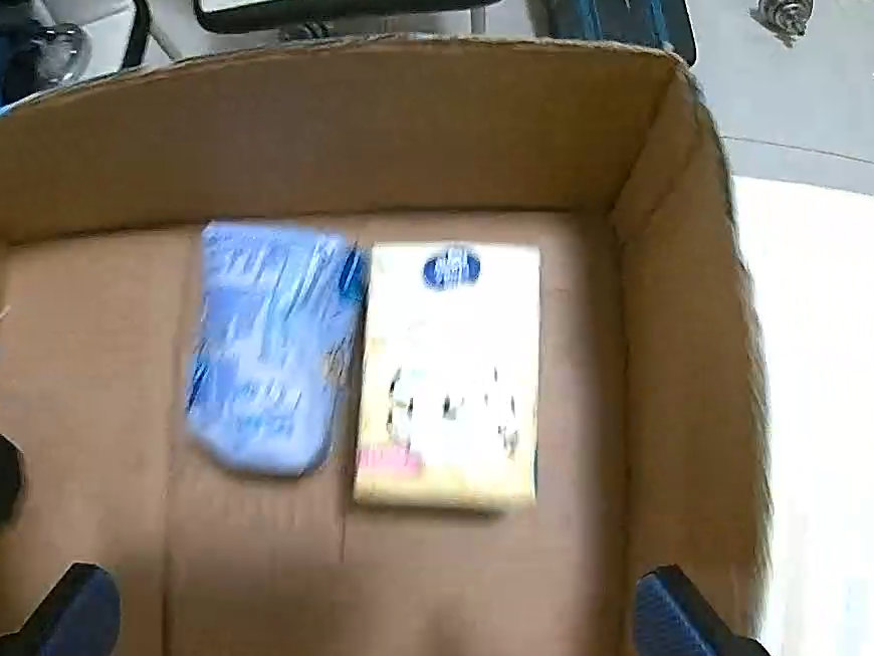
Suppose the yellow tissue pack at x=447, y=415 is pushed on its right side, camera view. Does it slide toward the blue pack at x=279, y=306?
Yes.
If someone viewed this photo upside down, would the yellow tissue pack at x=447, y=415 look higher than the blue pack at x=279, y=306 to them?
Yes.
If a visual-servo error is the blue pack at x=279, y=306's pixel position minus the yellow tissue pack at x=447, y=415's, does the x part of that error point right or left?
Left.
